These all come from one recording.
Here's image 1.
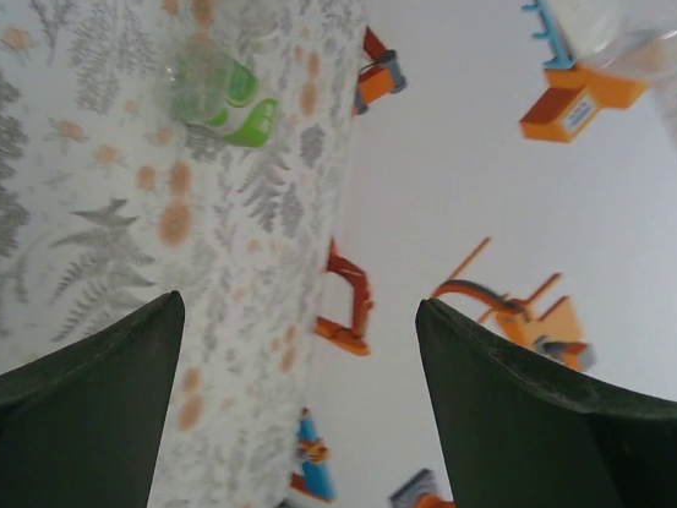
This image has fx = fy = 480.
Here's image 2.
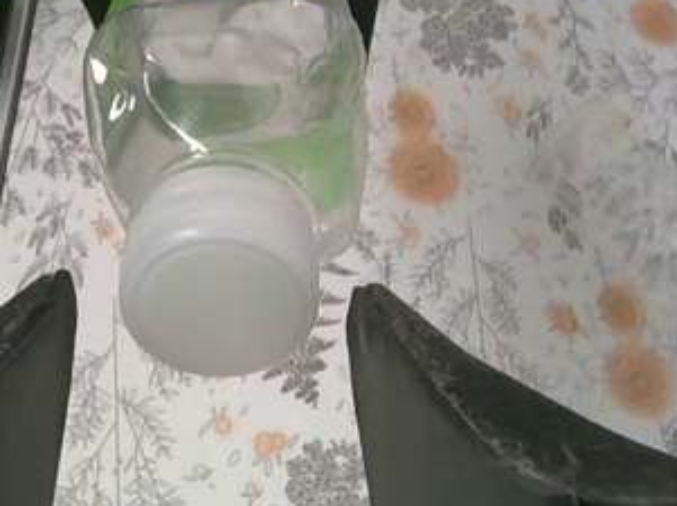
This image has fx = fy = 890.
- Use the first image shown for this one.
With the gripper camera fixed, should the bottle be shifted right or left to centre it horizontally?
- Right
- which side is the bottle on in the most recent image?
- Left
